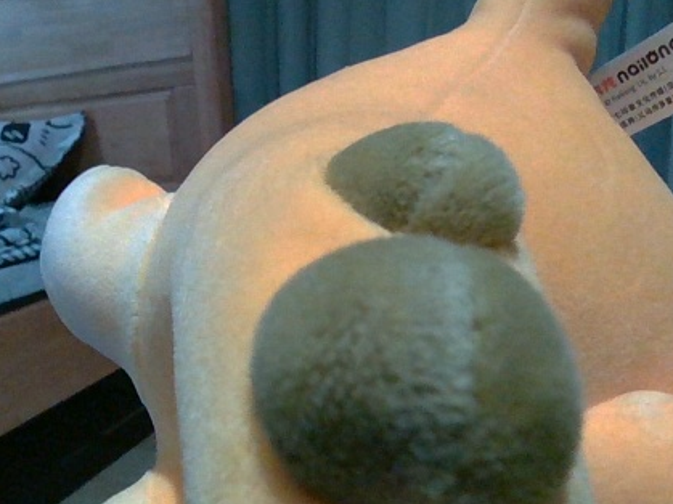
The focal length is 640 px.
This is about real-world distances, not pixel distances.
Question: What's the distance between the spot at (376, 390) and the spot at (564, 487)?
Answer: 30 mm

Question: Which is the closer of the two, the spot at (617, 341) or the spot at (376, 390)?
Answer: The spot at (376, 390)

Question: What is the direct line distance between the spot at (387, 365) and the spot at (373, 390)?
Answer: 3 mm

Question: is the camera less than 31 mm away from the spot at (373, 390)
Answer yes or no.
Answer: No

Question: How far is the spot at (564, 487) from where the picture was taken?
Answer: 76 mm

Question: The spot at (617, 341) is how far from the spot at (352, 214)?
Answer: 70 mm

Question: Looking at this photo, what's the depth of the spot at (387, 365)?
Answer: 62 mm

